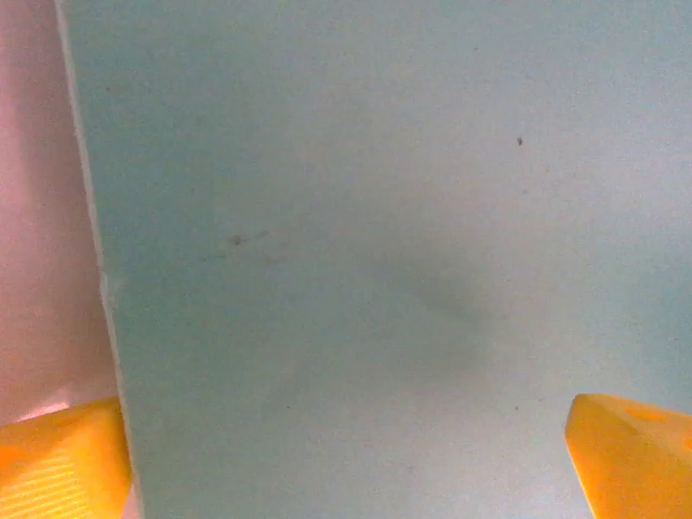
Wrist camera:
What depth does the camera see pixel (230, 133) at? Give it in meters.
About 0.096 m
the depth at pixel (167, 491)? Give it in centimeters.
About 9.6 cm
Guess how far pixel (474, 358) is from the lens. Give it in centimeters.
About 11.7 cm
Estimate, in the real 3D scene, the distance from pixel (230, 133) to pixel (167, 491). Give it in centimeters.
About 8.3 cm
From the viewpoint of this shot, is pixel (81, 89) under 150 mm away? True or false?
True
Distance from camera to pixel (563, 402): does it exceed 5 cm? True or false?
True
